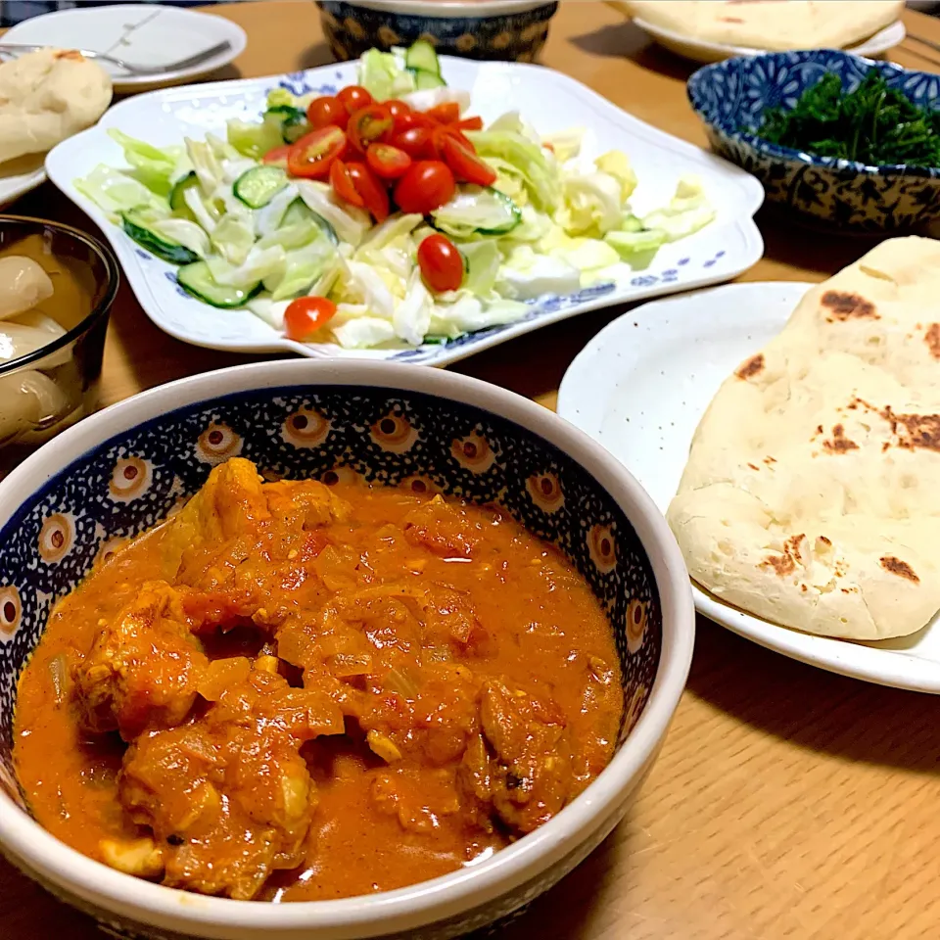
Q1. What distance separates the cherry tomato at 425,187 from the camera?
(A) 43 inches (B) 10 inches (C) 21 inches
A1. C

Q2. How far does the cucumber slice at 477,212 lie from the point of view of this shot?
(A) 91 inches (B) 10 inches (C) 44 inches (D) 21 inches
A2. D

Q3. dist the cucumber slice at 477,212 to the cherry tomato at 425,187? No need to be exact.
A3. 1 inch

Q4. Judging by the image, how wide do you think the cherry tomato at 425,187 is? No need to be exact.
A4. 1 inch

